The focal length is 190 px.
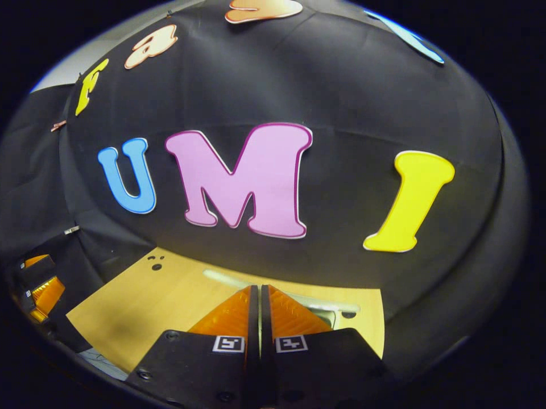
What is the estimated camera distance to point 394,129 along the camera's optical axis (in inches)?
9.98

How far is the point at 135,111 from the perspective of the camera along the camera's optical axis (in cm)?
33.6

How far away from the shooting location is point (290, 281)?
59.6 cm

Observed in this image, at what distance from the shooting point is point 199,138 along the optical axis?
359mm

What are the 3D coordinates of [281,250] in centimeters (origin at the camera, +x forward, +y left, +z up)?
(48.6, -2.4, -14.0)

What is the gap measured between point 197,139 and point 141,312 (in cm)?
68.1

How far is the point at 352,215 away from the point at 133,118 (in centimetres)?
63.4

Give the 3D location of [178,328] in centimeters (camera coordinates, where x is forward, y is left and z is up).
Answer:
(39.8, 29.3, -45.0)

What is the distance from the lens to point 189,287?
0.597 metres

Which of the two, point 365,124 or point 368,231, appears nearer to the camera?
point 365,124

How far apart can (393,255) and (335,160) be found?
324mm

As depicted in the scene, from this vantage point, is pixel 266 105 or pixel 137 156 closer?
pixel 266 105

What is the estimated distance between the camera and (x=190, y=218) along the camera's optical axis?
1.648 ft

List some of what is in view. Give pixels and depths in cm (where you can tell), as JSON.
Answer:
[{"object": "bin", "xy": [331, 309]}, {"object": "desk", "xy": [143, 307], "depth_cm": 44.9}]

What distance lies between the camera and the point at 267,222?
433 mm

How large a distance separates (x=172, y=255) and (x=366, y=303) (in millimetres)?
895

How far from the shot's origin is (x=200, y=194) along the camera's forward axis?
0.440m
